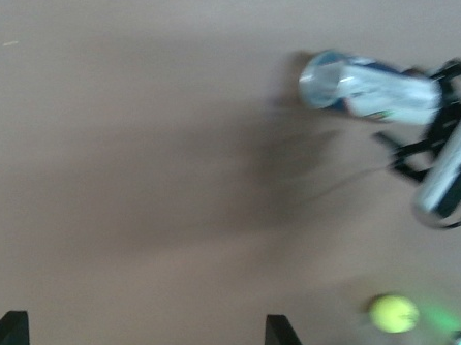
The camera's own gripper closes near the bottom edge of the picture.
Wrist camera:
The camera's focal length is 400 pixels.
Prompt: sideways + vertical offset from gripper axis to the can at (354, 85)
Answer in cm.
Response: right: 22 cm, up: 15 cm

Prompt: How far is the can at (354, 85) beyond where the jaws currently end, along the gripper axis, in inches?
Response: 12 in

